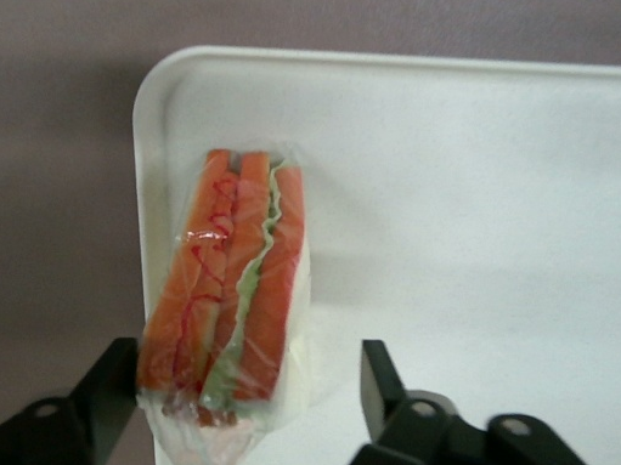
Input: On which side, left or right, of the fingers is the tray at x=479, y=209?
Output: right
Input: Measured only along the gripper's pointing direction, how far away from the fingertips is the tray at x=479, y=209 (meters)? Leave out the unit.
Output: 0.069
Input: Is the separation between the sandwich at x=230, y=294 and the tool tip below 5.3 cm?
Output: Yes.
